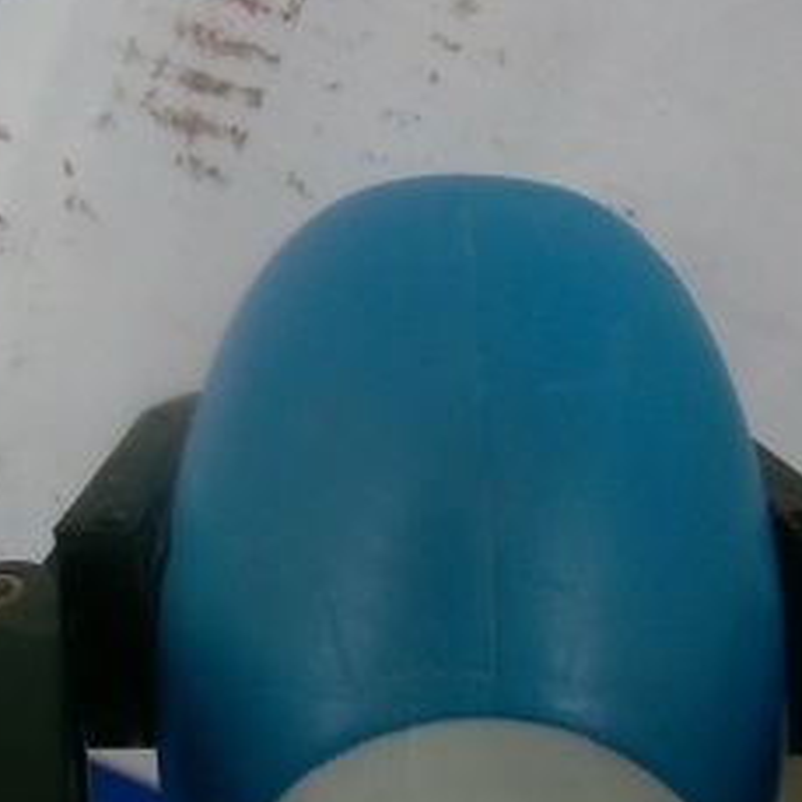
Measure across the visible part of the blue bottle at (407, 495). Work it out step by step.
Actual size ≈ 6.1 cm
Edges: (176, 495), (761, 495)
Size in pixels = 761 - 176 = 585 px
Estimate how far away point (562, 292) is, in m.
0.083
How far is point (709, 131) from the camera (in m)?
0.199
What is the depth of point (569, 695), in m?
0.061
